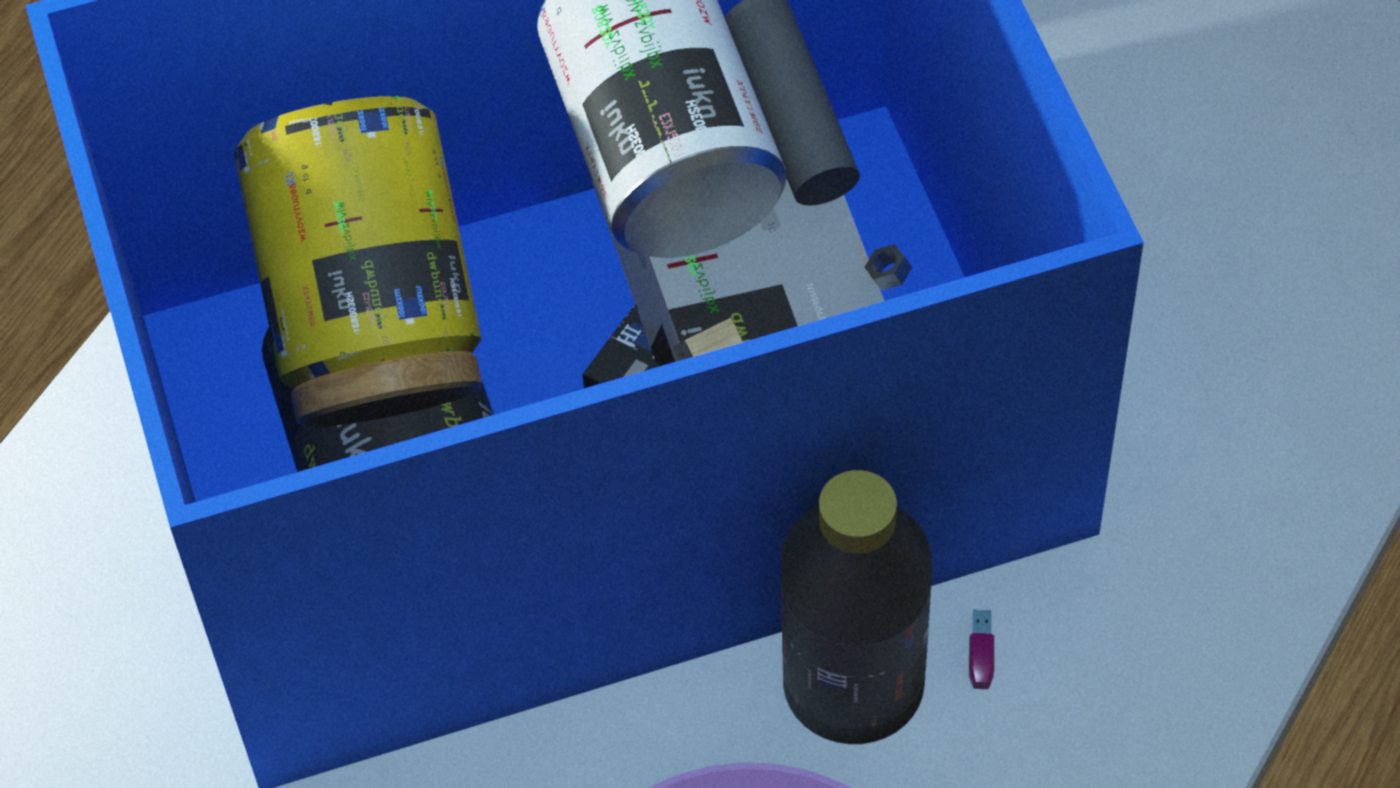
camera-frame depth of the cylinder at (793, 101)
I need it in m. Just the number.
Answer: 1.31
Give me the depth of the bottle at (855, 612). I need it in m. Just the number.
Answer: 1.23
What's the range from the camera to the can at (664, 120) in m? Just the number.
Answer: 1.23
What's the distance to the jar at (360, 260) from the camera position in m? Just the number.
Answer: 1.24
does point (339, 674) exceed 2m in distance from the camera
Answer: No
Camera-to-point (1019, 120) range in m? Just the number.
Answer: 1.28
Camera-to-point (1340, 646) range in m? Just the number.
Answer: 2.36
